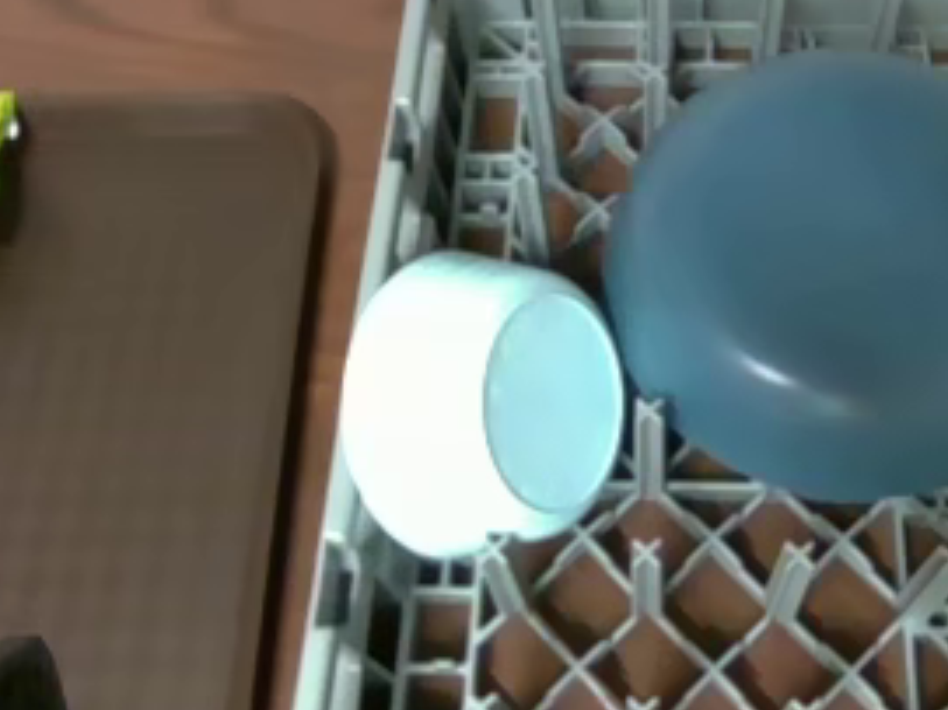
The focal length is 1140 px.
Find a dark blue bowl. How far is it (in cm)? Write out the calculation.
Pixel: (844, 246)
Opposite edges: (844, 54), (844, 498)
Size in the image = 498 - 54 = 444 px
Actual size ≈ 18.0 cm
Distance = focal length * actual size / size in the image = 1140 * 18.0 / 444 = 46.2 cm
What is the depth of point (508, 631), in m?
0.47
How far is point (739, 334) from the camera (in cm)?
42.1
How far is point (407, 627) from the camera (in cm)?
45.7
